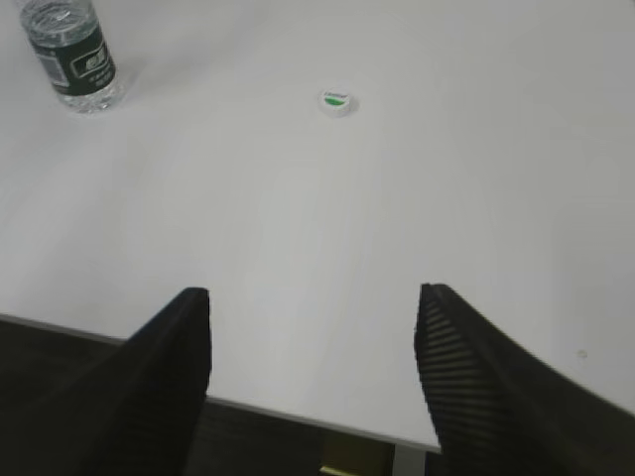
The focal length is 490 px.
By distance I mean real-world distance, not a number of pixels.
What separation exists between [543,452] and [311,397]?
0.961ft

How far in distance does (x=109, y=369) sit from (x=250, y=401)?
0.27m

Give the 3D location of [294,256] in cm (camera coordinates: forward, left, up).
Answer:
(39.9, 2.1, -3.0)

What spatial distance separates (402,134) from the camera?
478 mm

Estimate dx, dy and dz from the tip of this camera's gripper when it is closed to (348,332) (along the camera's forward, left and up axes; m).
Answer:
(0.241, -0.022, -0.059)

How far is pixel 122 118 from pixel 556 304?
0.41 m

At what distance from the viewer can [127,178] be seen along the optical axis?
43.2 centimetres

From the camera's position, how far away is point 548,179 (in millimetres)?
447

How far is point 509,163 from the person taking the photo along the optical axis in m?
0.46

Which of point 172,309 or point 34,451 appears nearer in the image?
point 34,451

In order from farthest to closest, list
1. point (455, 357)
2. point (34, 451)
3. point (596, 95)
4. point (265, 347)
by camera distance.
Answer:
point (596, 95) > point (265, 347) > point (455, 357) > point (34, 451)

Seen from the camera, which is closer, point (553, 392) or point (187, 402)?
point (553, 392)

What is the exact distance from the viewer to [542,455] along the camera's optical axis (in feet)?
0.20

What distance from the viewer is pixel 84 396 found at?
0.07 m

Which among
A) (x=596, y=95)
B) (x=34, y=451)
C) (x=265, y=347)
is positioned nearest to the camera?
(x=34, y=451)

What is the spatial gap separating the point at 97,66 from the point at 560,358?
18.23 inches

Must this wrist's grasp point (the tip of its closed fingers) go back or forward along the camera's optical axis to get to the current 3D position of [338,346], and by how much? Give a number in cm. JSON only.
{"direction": "forward", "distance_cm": 23.5}

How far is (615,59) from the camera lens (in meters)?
0.55

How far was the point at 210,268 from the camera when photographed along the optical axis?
0.39 m

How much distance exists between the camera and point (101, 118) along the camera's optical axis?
46.7cm

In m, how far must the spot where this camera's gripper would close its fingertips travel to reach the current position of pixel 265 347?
0.25

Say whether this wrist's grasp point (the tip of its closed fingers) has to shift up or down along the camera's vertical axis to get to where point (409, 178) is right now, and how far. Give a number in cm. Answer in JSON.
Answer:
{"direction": "up", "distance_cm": 6.4}

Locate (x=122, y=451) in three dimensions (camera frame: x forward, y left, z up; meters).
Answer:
(0.069, 0.028, -0.033)

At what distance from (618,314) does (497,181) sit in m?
0.14

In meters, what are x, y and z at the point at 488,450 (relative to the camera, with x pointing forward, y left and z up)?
(0.079, -0.027, -0.037)

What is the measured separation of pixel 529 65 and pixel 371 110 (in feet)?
0.62
